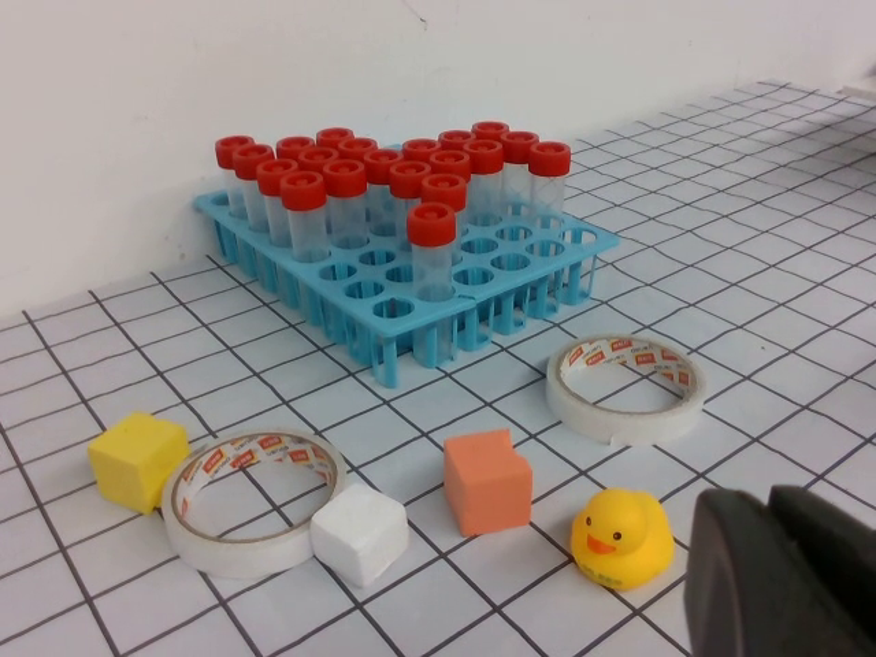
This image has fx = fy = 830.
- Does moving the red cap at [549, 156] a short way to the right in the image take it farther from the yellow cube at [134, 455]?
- Yes
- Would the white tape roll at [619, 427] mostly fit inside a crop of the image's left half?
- No
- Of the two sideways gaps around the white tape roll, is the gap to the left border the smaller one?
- No
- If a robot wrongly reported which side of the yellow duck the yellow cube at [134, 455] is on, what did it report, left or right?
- Right
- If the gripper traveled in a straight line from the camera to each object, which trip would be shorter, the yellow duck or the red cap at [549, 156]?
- The yellow duck
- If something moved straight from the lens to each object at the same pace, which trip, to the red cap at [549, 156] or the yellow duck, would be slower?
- The red cap
